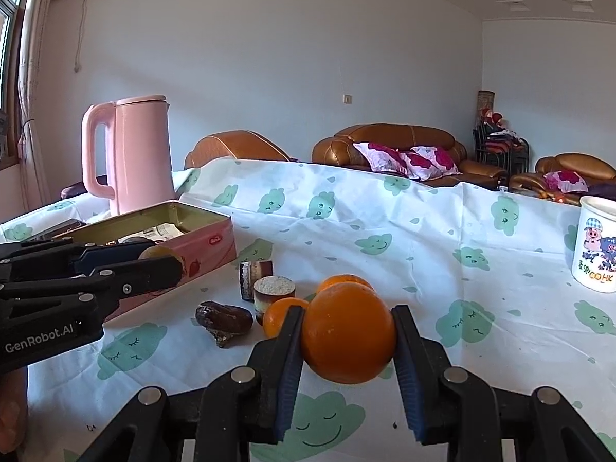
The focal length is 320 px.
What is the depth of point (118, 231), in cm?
33.7
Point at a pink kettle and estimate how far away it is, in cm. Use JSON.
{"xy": [137, 148], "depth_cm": 45.3}
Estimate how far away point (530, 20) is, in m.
3.235
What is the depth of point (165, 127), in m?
0.496
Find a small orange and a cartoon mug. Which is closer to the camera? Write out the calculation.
Small orange: pixel (348, 332), depth: about 9.8 cm
Cartoon mug: pixel (612, 232), depth: about 25.9 cm
Depths: 9.8 < 25.9
Closer: small orange
